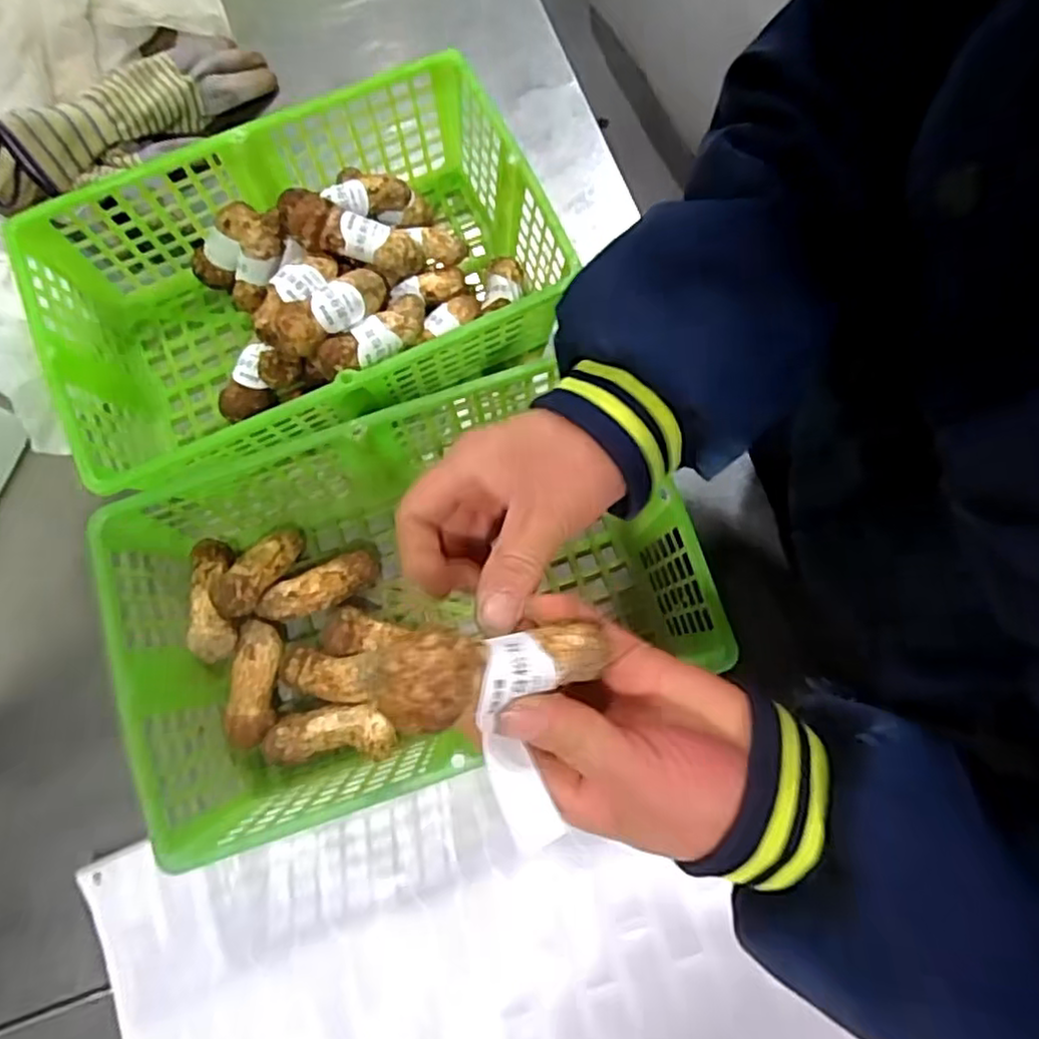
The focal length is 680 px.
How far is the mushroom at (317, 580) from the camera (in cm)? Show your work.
Opposite edges: (255, 615), (378, 558)
True size ≈ 9.6 cm
Apparent size = √((378 - 255)² + (615 - 558)²) = 136 px
Distance = focal length × true size / apparent size = 680 × 9.6 / 136 = 48.0 cm
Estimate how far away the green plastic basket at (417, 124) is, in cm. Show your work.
Opposite edges: (40, 366), (545, 188)
True size ≈ 39.3 cm
Apparent size = √((545 - 40)² + (366 - 188)²) = 535 px
Distance = focal length × true size / apparent size = 680 × 39.3 / 535 = 50.0 cm
